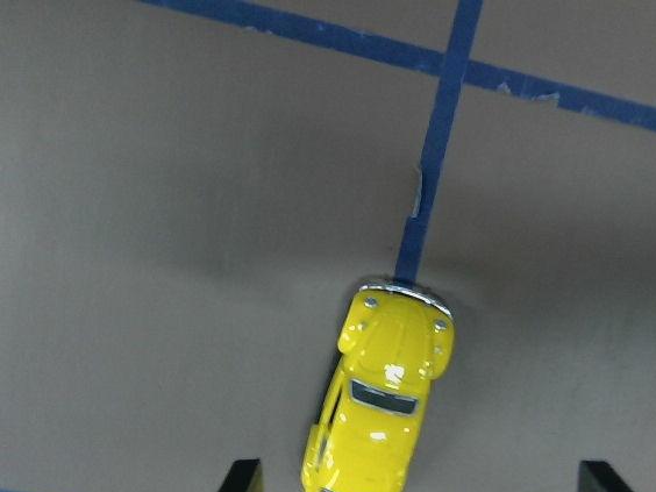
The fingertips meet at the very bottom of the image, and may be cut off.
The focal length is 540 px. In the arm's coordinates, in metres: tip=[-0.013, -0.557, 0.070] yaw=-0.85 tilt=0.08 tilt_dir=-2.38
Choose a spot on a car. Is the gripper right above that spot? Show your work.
Car: pixel (397, 337)
Spot straight below the gripper: (406, 393)
Gap right in the image ≈ -0.004 m
Gap up in the image ≈ 0.022 m
Image right, in the arm's axes = (cos(yaw), sin(yaw)) = (cos(-0.85), sin(-0.85)) = (0.660, -0.751)
Image up, in the arm's axes = (-sin(yaw), cos(yaw)) = (0.751, 0.660)
Move = gap right × image right + gap up × image up = -0.004 × (0.660, -0.751) + 0.022 × (0.751, 0.660) = (0.014, 0.018) m
Goal = tip + move = (-0.013, -0.557) + (0.014, 0.018) = (0.001, -0.539) m
Length of the move = √(0.014² + 0.018²) = 0.023 m
Lined up (within 0.02 m)? 0.023 ≥ 0.02, so no
